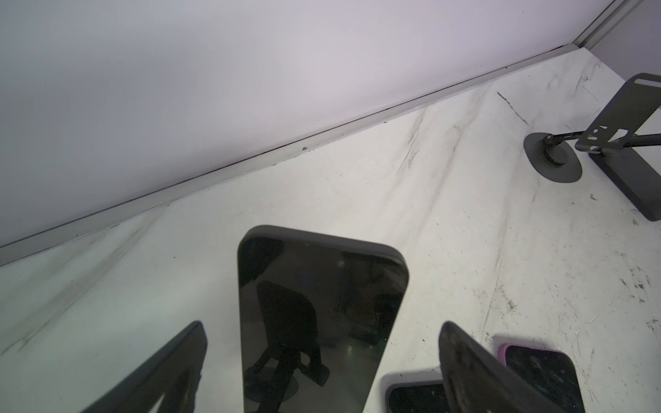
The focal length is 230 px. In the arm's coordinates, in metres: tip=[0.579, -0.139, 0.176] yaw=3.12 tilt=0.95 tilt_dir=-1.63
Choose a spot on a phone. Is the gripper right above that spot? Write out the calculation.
Phone: at (322, 286)
Going straight down, the gripper lands at: (320, 337)
Error right in the image ≈ 0.000 m
Error up in the image ≈ 0.018 m
Image right, in the arm's axes = (cos(yaw), sin(yaw)) = (cos(3.12), sin(3.12)) = (-1.000, 0.022)
Image up, in the arm's axes = (-sin(yaw), cos(yaw)) = (-0.022, -1.000)
Move = error right × image right + error up × image up = 0.000 × (-1.000, 0.022) + 0.018 × (-0.022, -1.000) = (0.000, -0.018) m
Target = tip + move = (0.579, -0.139) + (0.000, -0.018) = (0.579, -0.157) m
Length of the move = √(0.000² + (-0.018)²) = 0.018 m
Lined up (within 0.02 m)? 0.018 < 0.02, so yes
